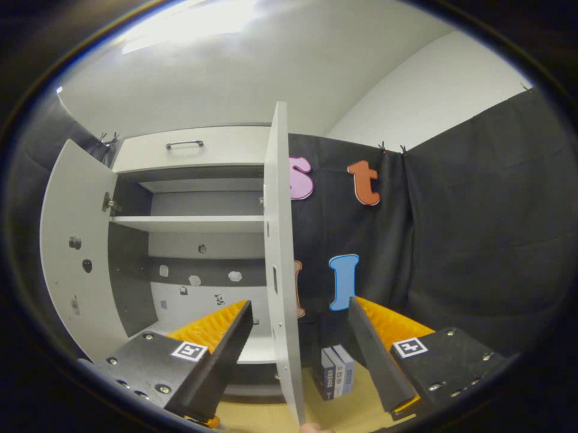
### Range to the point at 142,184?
Depth: 53.5 cm.

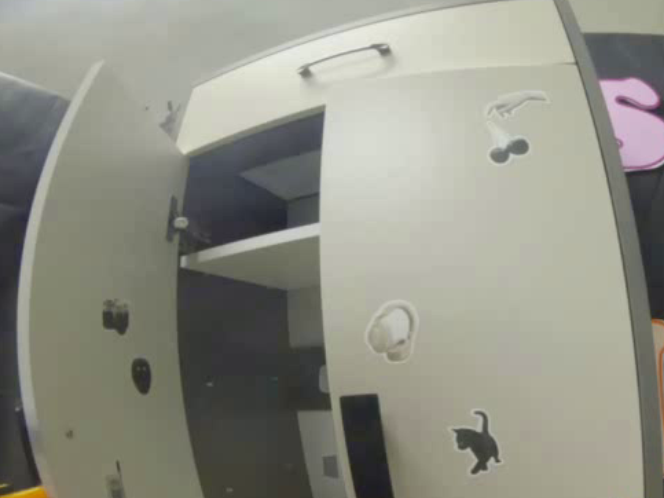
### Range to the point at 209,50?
Depth: 186.3 cm.

